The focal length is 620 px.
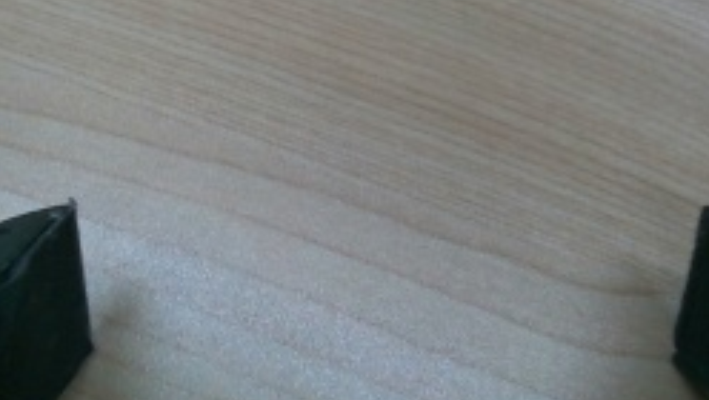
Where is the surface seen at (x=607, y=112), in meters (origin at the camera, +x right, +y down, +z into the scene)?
(0.048, -0.017, 0.121)

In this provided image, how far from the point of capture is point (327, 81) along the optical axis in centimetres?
12.1

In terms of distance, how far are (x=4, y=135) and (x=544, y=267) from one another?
10.0 cm

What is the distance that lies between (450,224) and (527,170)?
1.9 cm

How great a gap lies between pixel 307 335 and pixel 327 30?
0.062 m

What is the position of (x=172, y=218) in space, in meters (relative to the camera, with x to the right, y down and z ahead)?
(-0.031, 0.003, 0.106)

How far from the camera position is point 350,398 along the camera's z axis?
95 mm

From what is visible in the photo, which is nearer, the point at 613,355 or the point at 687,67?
the point at 613,355

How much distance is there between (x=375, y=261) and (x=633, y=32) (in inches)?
2.93

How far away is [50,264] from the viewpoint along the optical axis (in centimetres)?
7.3

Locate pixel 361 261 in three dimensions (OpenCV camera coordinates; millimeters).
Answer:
(1, 10, 105)

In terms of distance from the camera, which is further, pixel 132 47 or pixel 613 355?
pixel 132 47

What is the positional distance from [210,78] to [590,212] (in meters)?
0.075

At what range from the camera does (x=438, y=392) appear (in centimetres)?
9.6

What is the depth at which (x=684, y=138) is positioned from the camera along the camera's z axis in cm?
12.0

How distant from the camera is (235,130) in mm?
115

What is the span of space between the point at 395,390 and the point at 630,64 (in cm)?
8.1

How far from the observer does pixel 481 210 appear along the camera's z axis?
11.1 cm

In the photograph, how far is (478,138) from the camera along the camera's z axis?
117 millimetres

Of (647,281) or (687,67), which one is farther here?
(687,67)

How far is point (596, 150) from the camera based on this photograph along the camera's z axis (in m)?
0.117
